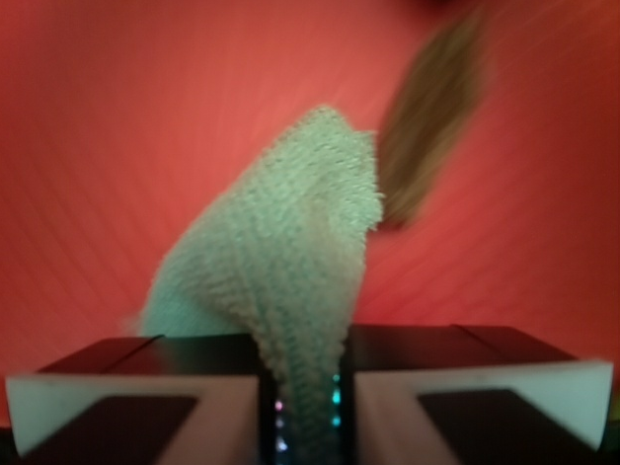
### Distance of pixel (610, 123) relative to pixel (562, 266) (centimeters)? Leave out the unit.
5.9

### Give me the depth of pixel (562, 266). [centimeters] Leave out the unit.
11.4

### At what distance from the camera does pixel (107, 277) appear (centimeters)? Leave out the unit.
10.1

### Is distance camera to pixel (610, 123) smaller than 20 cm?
Yes

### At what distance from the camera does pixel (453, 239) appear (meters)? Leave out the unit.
0.111

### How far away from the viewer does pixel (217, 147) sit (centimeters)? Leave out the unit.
10.5

